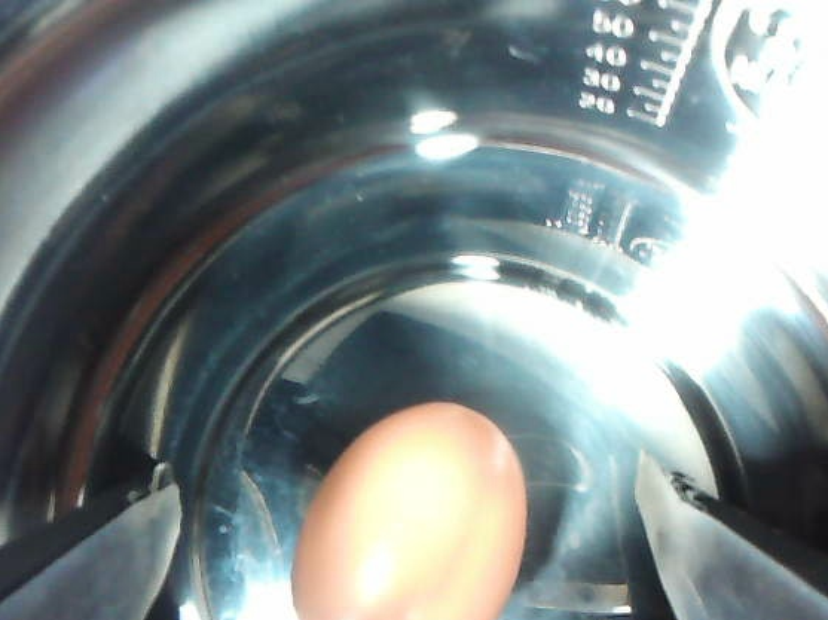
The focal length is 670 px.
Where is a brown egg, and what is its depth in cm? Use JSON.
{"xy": [411, 543], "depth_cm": 11.3}
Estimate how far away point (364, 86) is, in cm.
11.6
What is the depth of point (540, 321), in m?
0.169
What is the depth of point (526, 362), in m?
0.168
